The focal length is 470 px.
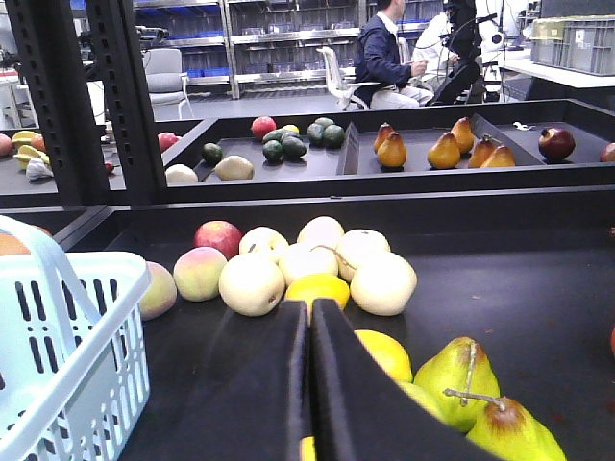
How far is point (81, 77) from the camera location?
2.835 feet

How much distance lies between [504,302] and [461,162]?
2.047 feet

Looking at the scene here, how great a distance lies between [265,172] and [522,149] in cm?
61.6

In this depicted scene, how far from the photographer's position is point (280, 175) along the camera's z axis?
1197mm

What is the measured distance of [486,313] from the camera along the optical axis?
599mm

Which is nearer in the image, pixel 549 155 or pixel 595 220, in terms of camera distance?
pixel 595 220

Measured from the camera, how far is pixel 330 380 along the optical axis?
0.08 meters

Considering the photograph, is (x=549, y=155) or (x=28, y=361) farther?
(x=549, y=155)

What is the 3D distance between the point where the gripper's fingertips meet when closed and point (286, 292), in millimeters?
489

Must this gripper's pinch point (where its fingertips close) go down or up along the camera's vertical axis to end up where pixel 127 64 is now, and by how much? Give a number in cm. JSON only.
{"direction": "up", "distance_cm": 28.6}

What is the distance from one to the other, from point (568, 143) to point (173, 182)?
0.91 metres

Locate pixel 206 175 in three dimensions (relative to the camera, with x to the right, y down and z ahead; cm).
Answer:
(-26.2, -11.0, 124.3)

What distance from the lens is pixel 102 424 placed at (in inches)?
15.26

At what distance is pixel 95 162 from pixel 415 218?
0.61 m

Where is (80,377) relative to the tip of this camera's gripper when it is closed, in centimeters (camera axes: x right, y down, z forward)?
(-15.4, 7.9, 20.6)

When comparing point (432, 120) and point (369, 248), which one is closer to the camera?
point (369, 248)

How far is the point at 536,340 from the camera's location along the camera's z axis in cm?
54.4

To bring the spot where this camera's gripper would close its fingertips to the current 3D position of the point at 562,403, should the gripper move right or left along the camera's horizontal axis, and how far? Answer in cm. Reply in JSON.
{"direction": "right", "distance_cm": 24.3}

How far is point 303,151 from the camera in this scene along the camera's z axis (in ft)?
4.29

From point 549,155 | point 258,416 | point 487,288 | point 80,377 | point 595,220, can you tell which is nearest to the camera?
point 258,416

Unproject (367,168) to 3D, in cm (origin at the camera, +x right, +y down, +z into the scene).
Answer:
(15.6, -12.4, 121.1)

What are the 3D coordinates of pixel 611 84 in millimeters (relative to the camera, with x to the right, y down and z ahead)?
(1170, -513, 1835)

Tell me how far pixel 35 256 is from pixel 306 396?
261 millimetres

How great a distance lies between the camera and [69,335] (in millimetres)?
335

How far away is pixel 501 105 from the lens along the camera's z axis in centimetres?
152.6

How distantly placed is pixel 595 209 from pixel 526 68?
1.87m

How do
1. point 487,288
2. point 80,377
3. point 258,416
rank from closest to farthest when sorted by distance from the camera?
point 258,416 < point 80,377 < point 487,288
